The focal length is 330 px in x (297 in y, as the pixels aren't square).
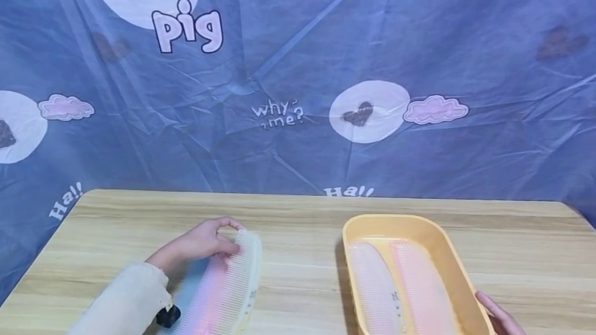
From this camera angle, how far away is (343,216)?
2.199 feet

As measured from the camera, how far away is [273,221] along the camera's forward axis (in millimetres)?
644

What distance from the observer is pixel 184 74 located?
506 mm

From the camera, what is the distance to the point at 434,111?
0.572 metres

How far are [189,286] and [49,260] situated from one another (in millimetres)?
275

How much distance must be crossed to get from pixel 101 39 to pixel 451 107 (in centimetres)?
54.3

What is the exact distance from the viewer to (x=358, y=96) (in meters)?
0.543

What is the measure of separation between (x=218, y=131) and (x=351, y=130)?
23.4 cm

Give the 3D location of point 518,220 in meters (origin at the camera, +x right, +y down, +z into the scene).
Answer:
(0.401, 0.110, 0.673)

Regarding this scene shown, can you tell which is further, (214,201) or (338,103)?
(214,201)

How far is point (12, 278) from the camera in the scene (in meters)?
0.507

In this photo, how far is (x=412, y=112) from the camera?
0.577m

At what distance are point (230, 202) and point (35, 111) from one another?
0.395m

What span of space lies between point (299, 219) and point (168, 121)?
320 mm

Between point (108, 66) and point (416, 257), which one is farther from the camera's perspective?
point (416, 257)

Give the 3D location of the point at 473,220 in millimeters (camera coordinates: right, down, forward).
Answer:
(324, 111, 670)

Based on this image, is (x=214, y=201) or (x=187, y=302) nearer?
(x=187, y=302)

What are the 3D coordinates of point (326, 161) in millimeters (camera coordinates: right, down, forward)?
(51, -12, 647)

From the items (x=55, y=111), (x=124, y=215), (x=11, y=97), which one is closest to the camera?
(x=11, y=97)

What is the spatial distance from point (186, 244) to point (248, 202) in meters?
0.220

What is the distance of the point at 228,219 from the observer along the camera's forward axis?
54.7cm

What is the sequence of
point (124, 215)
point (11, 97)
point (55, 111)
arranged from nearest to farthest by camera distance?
1. point (11, 97)
2. point (55, 111)
3. point (124, 215)

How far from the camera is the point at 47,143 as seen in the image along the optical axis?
0.555m
